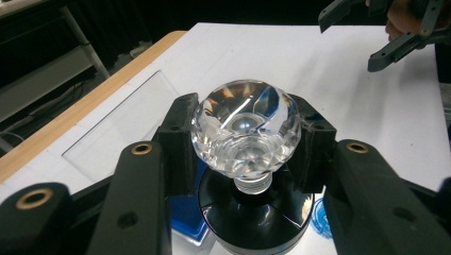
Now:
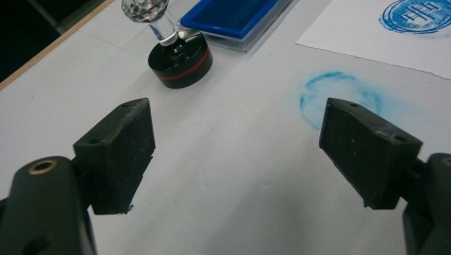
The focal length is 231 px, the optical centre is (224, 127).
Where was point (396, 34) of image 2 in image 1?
[323, 239]
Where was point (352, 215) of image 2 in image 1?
out of view
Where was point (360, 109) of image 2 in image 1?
on the gripper
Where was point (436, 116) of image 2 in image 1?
out of view
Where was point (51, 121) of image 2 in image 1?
out of view
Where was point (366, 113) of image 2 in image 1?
on the gripper
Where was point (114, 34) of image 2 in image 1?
hidden
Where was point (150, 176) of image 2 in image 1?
out of view
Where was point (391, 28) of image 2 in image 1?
[319, 231]
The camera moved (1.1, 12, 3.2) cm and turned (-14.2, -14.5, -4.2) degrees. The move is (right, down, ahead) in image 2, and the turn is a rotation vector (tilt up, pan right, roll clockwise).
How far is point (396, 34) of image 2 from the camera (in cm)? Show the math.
Same point in image 1: (323, 239)
Lens distortion: small
With the camera's turn undone = (323, 239) rotated by (14.2, 14.5, 4.2) degrees = (381, 194)
Shift in y = 194 - 34 = 160 px
Pixels from centre = 194 - 127 = 67 px
Depth = (focal length × move down - pixels from centre × move ahead) / shift = (231 × 12 - 67 × 3.2) / 160 = (2772 - 214.4) / 160 = 2557.6 / 160 = 16.0 cm
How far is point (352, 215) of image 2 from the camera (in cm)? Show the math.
Same point in image 1: out of view, so can't triangulate
Depth ≈ 10.7 cm
